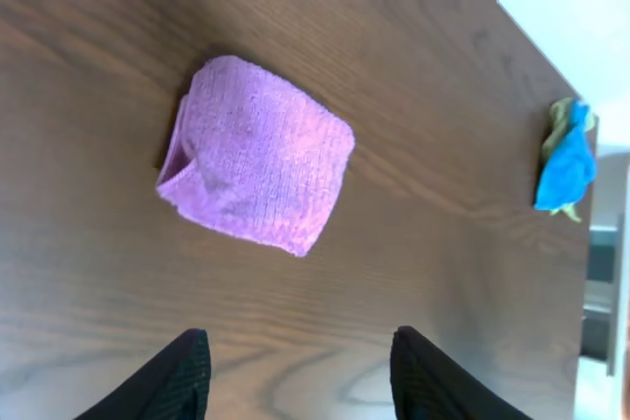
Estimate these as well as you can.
Which side of the frame, left or right, is free of the blue cloth near (568, 173)?
left
Poking the blue cloth near (568, 173) so it moves toward the image's vertical centre line: left or right side?
right
